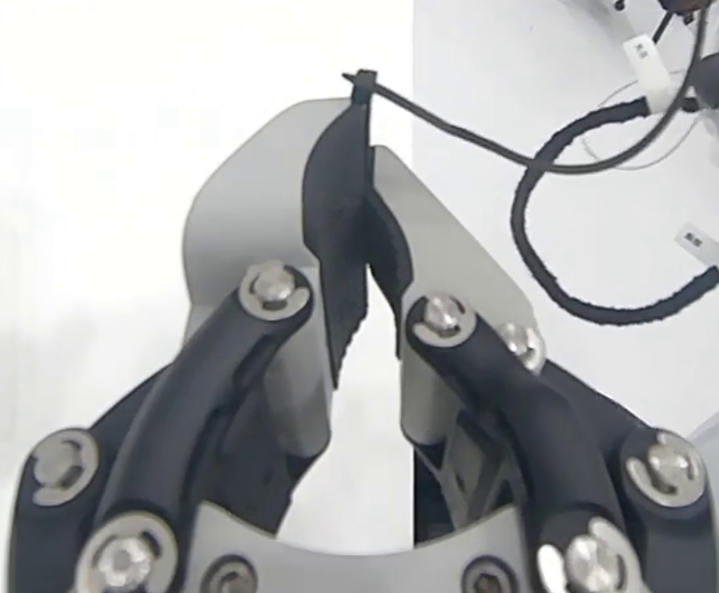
Q1. Does the spot at pixel (504, 82) appear deeper in the image than the spot at pixel (129, 116)? Write 1 for yes and 0 for no.
A1. 1

Q2. Looking at this photo, what's the depth of the spot at pixel (176, 223)?
A2. About 338 mm.

Q3. Taking the spot at pixel (466, 550) as the closer one, how much farther is the spot at pixel (78, 260)?
A3. About 229 mm.

Q4. depth of the spot at pixel (204, 240)
A4. About 102 mm.

Q5. Distance of the spot at pixel (26, 351) from the lens?
A5. About 273 mm.

